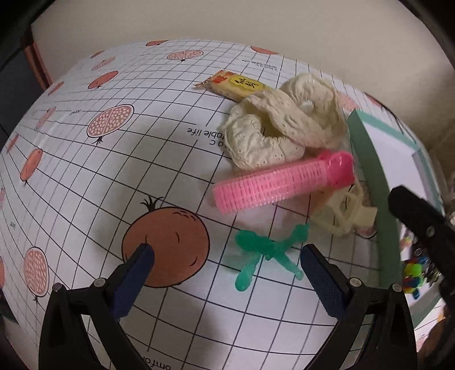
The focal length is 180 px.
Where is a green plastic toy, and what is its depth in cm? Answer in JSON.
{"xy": [248, 240], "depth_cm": 11.6}
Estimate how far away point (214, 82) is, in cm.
17.2
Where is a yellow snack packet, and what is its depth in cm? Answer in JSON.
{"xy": [226, 84], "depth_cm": 17.0}
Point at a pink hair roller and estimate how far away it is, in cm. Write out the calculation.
Pixel: (266, 186)
Opposite edges: (280, 166), (288, 198)
Size in pixels = √((288 - 280)² + (198 - 166)²) = 33 px
True size ≈ 2.2 cm
Depth = focal length · true size / size in pixels = 180 · 2.2 / 33 = 12.0 cm
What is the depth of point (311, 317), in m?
0.101
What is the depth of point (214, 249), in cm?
12.1
